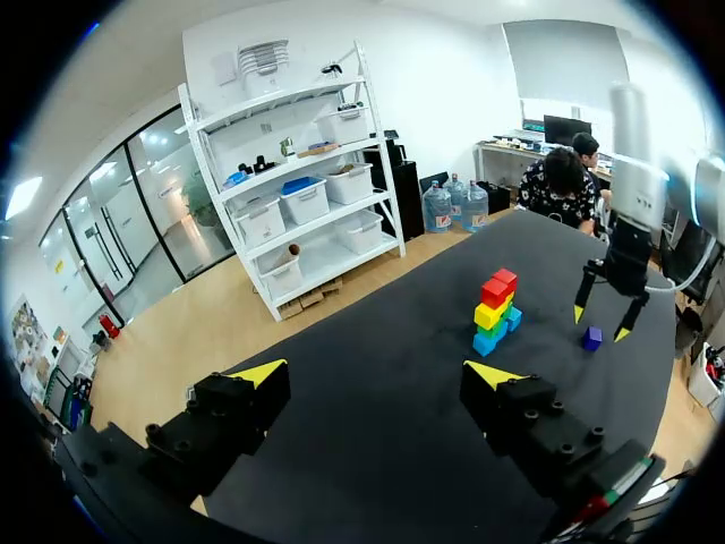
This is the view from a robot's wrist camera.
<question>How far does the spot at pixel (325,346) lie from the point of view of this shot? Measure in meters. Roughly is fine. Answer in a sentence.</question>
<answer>It's 0.4 m away.</answer>
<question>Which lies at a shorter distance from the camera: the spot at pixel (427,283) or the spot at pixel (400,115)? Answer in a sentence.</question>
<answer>The spot at pixel (427,283) is nearer the lens.</answer>
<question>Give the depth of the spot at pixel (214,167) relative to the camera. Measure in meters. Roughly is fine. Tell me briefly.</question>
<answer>Approximately 1.3 m.</answer>
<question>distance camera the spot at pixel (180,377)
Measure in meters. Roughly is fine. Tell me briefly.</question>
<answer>Depth: 1.2 m.</answer>
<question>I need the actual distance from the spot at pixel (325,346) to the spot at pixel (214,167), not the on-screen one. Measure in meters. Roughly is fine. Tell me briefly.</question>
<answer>Roughly 1.6 m in a straight line.</answer>
